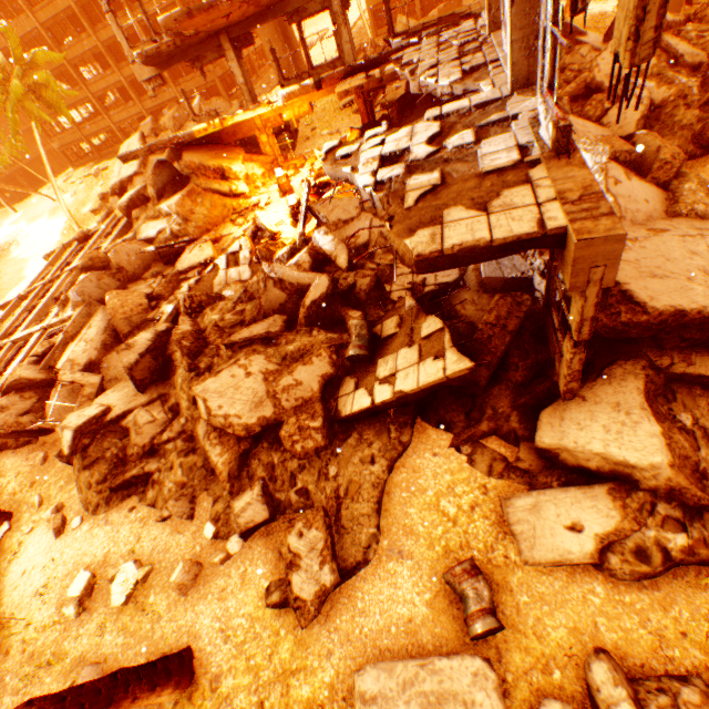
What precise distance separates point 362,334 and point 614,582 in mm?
5658

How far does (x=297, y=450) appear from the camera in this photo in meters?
7.14

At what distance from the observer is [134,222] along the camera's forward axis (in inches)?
763

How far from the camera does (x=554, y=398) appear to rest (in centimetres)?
661

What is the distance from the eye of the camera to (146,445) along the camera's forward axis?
8.66m

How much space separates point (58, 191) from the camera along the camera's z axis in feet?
110

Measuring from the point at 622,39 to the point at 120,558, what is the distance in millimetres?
10392

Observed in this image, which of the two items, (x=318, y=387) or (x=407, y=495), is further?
(x=318, y=387)

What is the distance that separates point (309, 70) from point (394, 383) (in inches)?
617

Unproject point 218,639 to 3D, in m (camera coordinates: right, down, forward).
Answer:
(-2.26, 4.75, 5.90)

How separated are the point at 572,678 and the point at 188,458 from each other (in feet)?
25.5

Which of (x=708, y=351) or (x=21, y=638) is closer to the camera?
(x=708, y=351)

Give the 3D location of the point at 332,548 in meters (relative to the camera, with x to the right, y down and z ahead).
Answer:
(-0.36, 3.25, 5.93)

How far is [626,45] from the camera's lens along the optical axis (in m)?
2.48

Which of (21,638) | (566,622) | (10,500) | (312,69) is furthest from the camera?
(312,69)

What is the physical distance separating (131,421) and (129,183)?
21.5m

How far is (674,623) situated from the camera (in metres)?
4.62

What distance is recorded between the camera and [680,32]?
38.8ft

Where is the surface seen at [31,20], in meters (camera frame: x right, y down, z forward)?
(-31.66, -32.74, 34.75)

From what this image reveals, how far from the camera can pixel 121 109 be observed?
40000mm

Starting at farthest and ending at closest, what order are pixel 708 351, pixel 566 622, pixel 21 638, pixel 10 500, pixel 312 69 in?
pixel 312 69 → pixel 10 500 → pixel 21 638 → pixel 708 351 → pixel 566 622

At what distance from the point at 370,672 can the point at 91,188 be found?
51.8 m

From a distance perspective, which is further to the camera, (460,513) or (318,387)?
(318,387)
